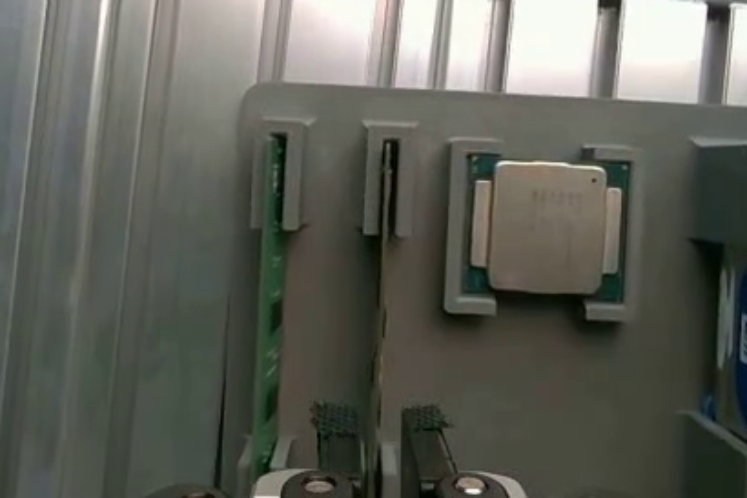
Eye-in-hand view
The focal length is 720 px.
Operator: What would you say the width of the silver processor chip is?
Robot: approx. 1.5 inches
